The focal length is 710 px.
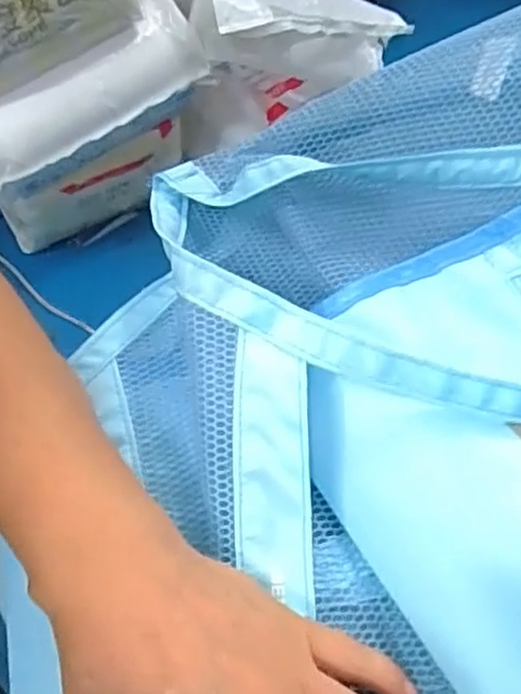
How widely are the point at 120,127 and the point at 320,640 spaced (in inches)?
33.55

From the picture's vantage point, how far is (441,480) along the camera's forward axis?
29.4 centimetres

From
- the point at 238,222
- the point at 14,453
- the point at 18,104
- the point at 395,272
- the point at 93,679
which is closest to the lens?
the point at 93,679

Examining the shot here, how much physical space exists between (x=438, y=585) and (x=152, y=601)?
11.5 centimetres

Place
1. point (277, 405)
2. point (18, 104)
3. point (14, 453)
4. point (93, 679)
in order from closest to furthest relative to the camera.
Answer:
point (93, 679)
point (14, 453)
point (277, 405)
point (18, 104)

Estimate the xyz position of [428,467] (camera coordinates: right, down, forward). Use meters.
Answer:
(0.068, 0.049, 0.296)

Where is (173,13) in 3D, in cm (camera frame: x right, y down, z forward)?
(-12.1, -46.6, 97.0)

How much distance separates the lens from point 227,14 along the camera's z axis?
953mm

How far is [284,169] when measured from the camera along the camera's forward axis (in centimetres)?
33.6

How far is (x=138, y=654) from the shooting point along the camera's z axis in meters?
0.234

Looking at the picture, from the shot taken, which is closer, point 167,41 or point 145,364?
point 145,364

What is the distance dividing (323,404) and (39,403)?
11.8 cm

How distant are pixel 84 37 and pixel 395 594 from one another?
83.5 cm

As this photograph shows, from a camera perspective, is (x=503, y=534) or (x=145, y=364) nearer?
(x=503, y=534)

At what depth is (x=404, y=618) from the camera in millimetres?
294

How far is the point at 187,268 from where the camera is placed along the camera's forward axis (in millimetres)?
313

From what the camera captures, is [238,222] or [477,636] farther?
[238,222]

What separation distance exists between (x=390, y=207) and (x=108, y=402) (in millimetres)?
165

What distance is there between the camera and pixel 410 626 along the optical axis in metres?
0.291

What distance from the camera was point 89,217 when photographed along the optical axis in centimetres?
116.6

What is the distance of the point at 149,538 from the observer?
25.7 cm

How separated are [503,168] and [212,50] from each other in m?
0.754

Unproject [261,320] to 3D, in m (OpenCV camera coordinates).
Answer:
(0.000, -0.012, 0.306)
